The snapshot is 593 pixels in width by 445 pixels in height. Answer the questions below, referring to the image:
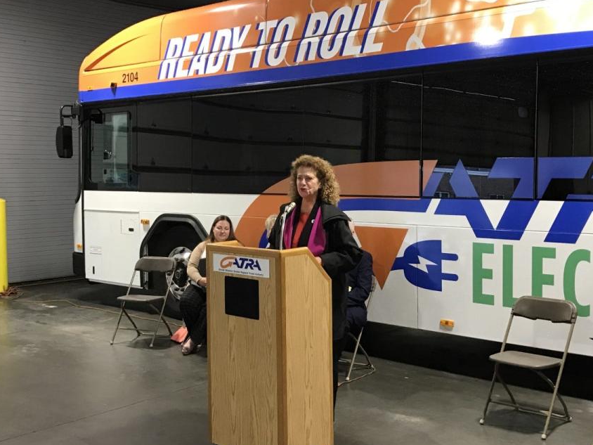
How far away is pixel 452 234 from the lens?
203 inches

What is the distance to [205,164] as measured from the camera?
6881 mm

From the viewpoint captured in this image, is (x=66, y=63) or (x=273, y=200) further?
(x=66, y=63)

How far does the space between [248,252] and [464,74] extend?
2.34 meters

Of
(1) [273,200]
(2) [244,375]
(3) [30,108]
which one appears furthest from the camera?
(3) [30,108]

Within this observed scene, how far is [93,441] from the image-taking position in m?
4.17

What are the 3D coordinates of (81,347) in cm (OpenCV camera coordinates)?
(-196, 114, 639)

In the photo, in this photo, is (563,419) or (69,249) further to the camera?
(69,249)

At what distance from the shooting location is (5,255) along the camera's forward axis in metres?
9.39

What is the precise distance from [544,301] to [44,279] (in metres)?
7.90

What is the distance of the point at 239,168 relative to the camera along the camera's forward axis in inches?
258

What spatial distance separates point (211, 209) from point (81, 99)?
2573 mm

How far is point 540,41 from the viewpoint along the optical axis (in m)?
4.64

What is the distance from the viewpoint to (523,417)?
4.55 m

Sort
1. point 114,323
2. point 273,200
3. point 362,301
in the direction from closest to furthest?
point 362,301
point 273,200
point 114,323

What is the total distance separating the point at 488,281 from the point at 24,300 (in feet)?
20.4

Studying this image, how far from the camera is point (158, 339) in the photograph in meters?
6.68

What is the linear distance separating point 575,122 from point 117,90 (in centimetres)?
502

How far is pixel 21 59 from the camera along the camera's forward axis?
9.89 metres

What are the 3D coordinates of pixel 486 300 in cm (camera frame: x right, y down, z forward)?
(137, 56, 503)

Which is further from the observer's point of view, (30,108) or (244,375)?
(30,108)

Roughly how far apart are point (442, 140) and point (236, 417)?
2.59 m

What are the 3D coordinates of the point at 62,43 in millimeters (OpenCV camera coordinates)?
(-3491, -2670, 10345)
